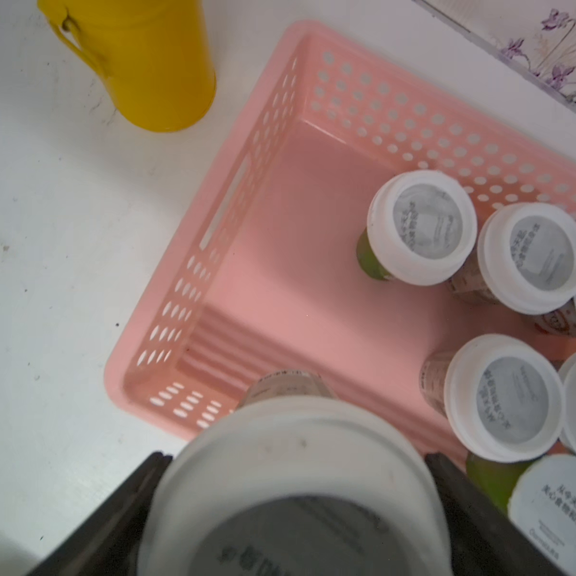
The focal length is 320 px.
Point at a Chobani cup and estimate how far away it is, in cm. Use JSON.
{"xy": [418, 238], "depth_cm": 20.9}
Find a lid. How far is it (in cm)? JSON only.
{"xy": [565, 507], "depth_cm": 20.2}
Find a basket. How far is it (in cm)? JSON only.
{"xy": [261, 298], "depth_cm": 26.8}
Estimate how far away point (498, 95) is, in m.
0.325
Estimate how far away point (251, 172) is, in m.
0.236
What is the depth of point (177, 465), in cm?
7.5
